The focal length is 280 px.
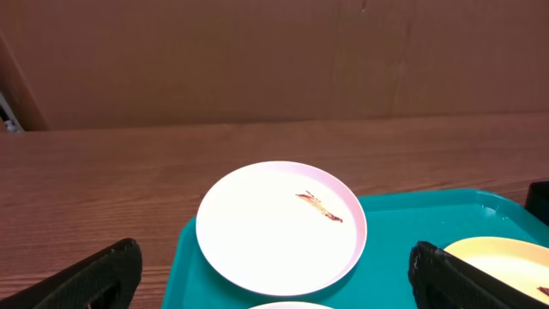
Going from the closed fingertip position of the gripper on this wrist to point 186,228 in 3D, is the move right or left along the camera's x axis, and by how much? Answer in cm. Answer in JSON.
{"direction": "left", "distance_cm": 9.9}

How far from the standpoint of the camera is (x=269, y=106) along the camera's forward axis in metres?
0.608

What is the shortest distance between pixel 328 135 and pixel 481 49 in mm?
365

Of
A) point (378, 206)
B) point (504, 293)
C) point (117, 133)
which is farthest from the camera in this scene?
point (117, 133)

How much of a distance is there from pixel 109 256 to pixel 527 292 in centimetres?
34.7

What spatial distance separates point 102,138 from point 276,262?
46.4 centimetres

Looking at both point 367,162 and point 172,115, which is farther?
point 172,115

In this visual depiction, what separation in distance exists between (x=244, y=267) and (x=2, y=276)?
24.7 centimetres

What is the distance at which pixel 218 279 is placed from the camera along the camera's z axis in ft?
0.887

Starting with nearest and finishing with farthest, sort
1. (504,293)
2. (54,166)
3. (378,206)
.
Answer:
(504,293) < (378,206) < (54,166)

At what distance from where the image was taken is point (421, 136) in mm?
546

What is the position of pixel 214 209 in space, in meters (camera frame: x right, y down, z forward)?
(-0.072, 0.062, 0.322)

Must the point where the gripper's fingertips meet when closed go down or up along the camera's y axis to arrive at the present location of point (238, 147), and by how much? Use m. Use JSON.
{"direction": "up", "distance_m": 0.049}

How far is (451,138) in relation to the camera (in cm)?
54.1

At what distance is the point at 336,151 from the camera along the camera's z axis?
0.500 m

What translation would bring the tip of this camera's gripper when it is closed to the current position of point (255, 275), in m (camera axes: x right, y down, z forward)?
(-0.020, 0.083, 0.176)

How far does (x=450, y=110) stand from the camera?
639 mm

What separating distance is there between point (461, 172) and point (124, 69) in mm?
641

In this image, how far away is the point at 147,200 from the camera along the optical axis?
1.264ft

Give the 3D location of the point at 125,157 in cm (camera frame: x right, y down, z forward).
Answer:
(-26.7, 0.4, 48.8)

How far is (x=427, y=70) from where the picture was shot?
58.5 cm

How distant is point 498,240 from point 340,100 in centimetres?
39.5

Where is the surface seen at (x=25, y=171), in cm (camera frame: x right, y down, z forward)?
(-41.4, 2.6, 45.2)

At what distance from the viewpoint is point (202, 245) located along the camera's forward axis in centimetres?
27.2

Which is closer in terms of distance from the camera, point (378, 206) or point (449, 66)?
point (378, 206)

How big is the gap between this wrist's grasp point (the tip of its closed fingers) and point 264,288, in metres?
0.183

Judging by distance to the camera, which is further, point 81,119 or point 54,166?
point 81,119
